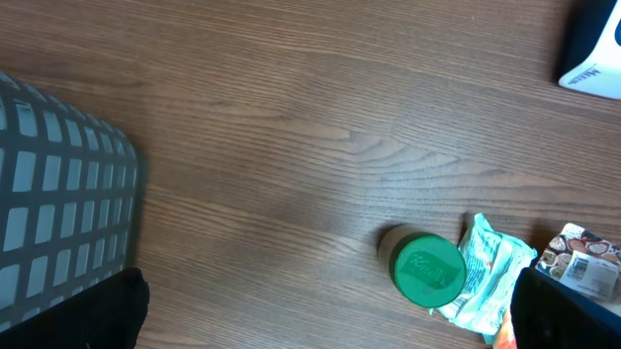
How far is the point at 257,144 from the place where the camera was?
386mm

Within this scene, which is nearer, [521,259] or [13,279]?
[13,279]

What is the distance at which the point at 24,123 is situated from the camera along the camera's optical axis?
0.652ft

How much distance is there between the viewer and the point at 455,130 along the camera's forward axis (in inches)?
14.92

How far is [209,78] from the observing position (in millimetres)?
392

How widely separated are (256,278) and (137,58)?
306mm

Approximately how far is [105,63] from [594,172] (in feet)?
1.982

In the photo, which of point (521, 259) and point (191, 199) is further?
point (191, 199)

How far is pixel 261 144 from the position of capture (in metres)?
0.386

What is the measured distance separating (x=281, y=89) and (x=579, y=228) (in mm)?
361

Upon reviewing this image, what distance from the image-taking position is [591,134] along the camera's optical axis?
0.373 metres

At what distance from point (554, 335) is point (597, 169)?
0.408 m

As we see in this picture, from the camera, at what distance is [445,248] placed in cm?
29.2

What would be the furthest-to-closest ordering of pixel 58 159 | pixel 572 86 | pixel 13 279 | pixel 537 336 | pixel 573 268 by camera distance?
pixel 572 86 > pixel 573 268 > pixel 58 159 > pixel 13 279 > pixel 537 336

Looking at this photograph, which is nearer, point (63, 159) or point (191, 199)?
point (63, 159)

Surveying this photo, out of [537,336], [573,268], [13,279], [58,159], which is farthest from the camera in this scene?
[573,268]

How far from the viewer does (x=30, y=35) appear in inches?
15.81

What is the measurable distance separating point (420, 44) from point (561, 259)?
0.918ft

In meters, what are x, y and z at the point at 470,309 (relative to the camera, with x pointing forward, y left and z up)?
(0.344, -0.172, -0.146)

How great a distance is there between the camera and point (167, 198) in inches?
15.21

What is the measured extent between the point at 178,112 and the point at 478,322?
42.0 cm

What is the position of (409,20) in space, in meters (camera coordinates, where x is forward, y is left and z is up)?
(0.387, -0.120, 0.187)

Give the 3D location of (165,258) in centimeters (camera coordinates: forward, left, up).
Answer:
(38.3, 17.4, -10.1)
